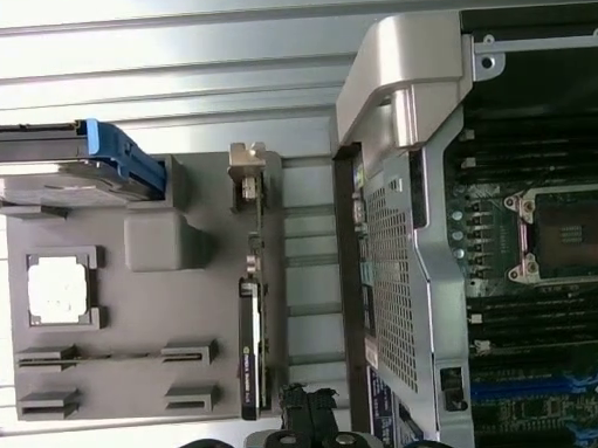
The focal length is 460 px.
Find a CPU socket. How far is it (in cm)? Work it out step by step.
Location: (572, 233)
Endpoints: (566, 187), (569, 282)
Apparent span = √((569 − 566)² + (282 − 187)²) = 95 px
Real span ≈ 7.4 cm
Distance = focal length × real span / apparent span = 460 × 7.4 / 95 = 35.8 cm
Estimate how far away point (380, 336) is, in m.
0.306
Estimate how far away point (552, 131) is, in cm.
35.0
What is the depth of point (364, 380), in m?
0.356
